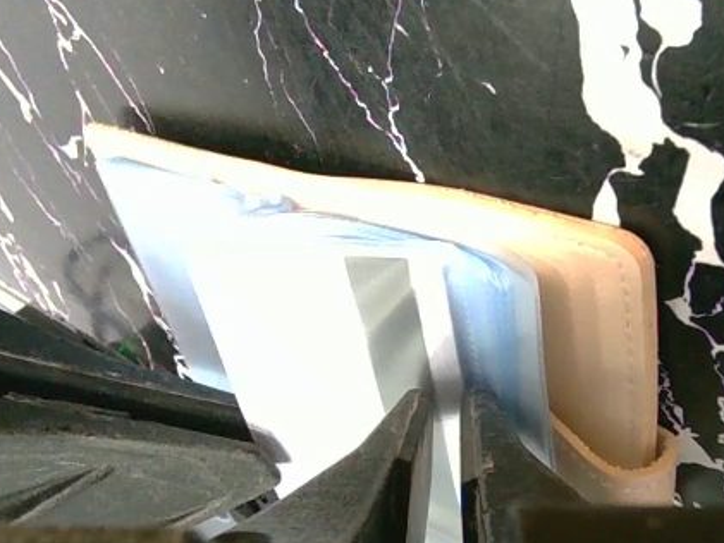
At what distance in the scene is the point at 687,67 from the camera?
0.084m

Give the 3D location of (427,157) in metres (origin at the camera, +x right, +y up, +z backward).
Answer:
(0.011, 0.019, -0.127)

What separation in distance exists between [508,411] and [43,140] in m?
0.190

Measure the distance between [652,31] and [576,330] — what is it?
0.047 metres

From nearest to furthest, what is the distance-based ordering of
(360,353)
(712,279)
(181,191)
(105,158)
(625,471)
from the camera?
1. (712,279)
2. (625,471)
3. (360,353)
4. (181,191)
5. (105,158)

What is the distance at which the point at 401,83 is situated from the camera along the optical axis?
121 mm

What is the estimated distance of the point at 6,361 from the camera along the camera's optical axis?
0.177 meters

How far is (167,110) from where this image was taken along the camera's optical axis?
0.603 ft

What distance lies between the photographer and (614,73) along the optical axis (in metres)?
0.091

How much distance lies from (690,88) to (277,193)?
0.291 feet

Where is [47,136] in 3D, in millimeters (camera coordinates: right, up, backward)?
(-95, 41, -251)

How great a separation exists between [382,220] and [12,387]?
98mm

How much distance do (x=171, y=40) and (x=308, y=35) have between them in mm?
45

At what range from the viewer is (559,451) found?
0.126m

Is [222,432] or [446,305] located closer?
[446,305]

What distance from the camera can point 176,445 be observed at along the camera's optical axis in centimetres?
16.6

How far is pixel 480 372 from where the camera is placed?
0.435 feet

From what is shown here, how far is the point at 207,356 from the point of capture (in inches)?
8.11

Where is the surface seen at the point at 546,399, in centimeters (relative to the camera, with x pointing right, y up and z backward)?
(3.1, -2.2, -12.2)

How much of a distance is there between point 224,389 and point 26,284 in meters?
0.251

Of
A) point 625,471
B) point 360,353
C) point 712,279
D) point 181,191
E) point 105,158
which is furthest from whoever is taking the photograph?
point 105,158

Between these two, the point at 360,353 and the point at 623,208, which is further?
the point at 360,353

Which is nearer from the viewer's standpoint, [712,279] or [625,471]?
[712,279]
